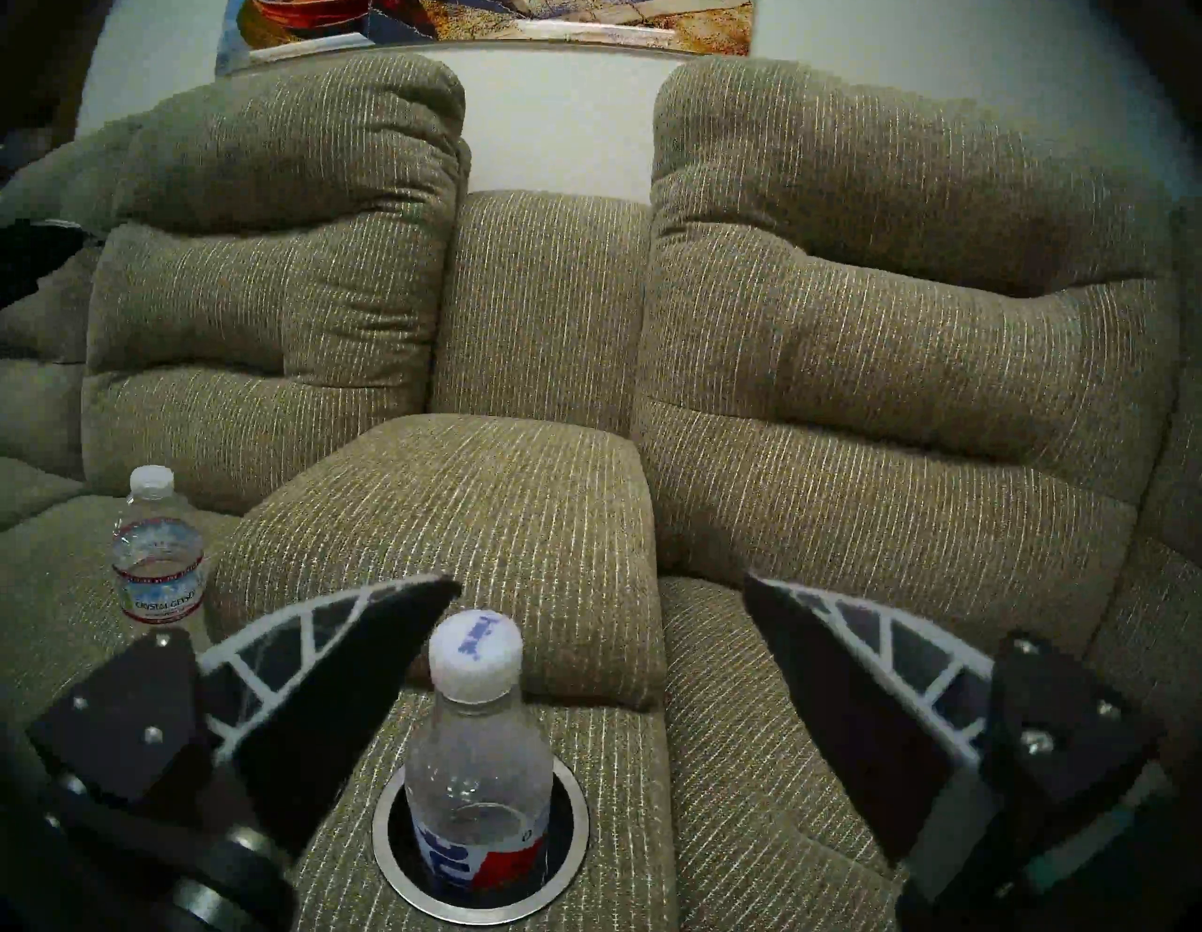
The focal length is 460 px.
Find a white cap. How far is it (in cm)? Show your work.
Position in the image: (473, 645)
Endpoints: (475, 609), (475, 703)
Size in pixels = 703 - 609 = 94 px
Physical size ≈ 3.5 cm
Depth = focal length × physical size / size in pixels = 460 × 3.5 / 94 = 17.1 cm
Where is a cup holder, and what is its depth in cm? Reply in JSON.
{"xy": [394, 842], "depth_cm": 18.9}
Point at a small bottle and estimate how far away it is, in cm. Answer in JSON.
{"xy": [477, 758], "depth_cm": 16.7}
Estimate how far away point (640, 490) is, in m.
0.417
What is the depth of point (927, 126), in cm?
41.1
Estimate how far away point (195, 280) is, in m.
0.527
